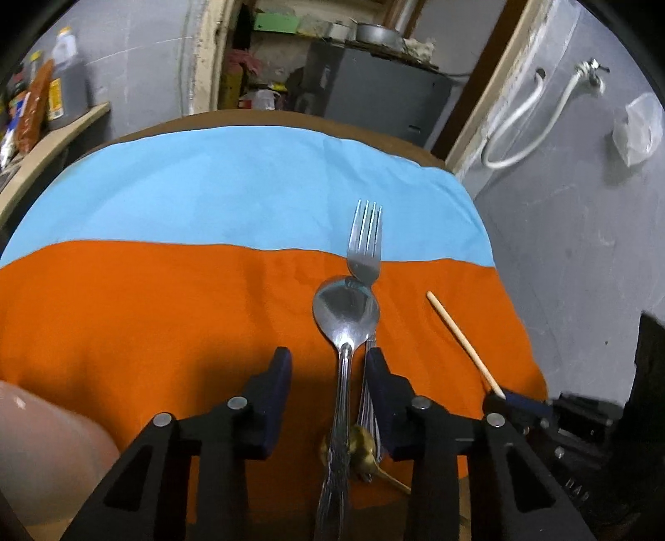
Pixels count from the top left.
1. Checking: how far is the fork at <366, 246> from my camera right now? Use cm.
18.5 cm
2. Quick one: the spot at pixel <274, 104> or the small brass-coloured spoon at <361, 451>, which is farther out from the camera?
the spot at pixel <274, 104>
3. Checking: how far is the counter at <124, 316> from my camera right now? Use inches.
4.1 in
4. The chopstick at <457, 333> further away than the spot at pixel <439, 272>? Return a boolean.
false
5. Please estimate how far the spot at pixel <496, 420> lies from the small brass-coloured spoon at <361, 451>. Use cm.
6.6 cm
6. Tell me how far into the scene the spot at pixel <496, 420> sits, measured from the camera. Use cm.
6.5 cm
